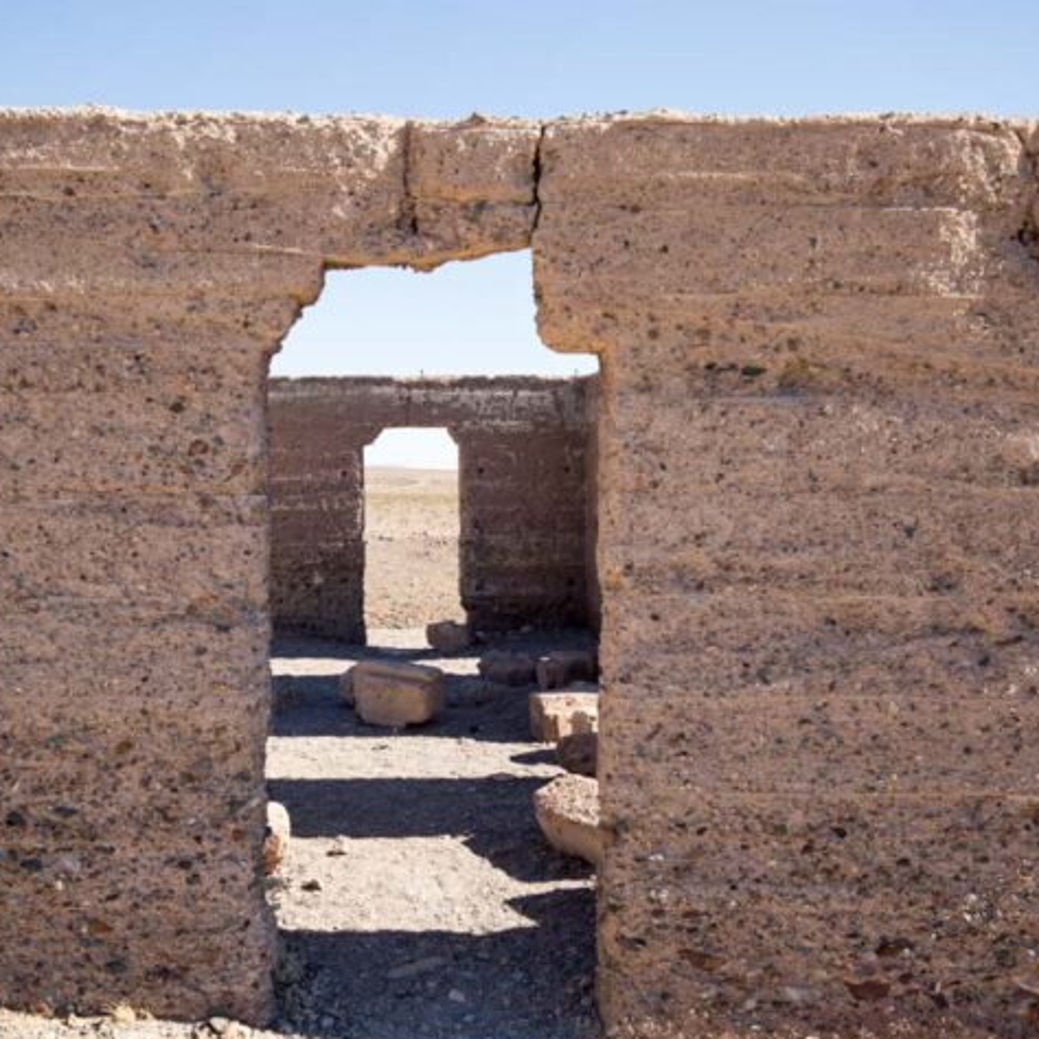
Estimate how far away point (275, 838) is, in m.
5.184
